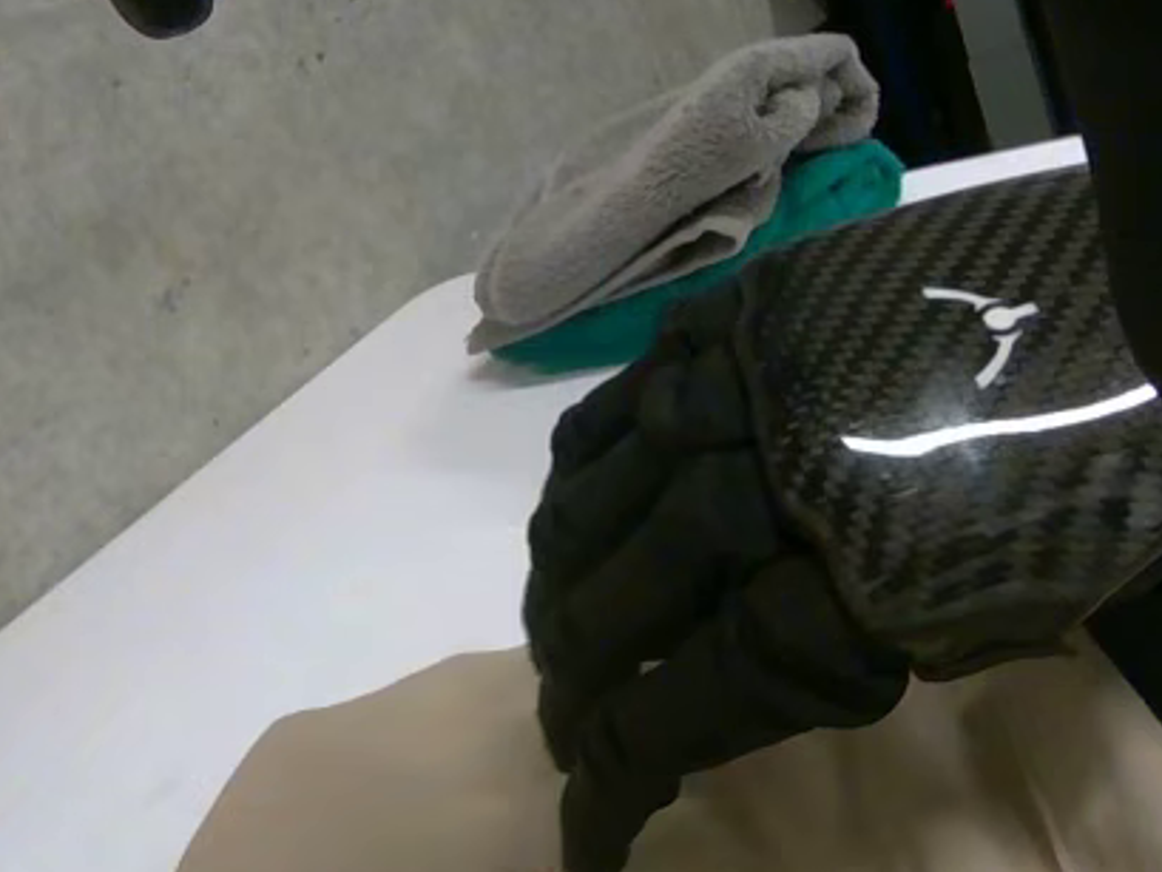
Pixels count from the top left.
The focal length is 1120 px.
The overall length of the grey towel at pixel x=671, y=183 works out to 24.5 cm.
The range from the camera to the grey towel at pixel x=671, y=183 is 52.7 cm.
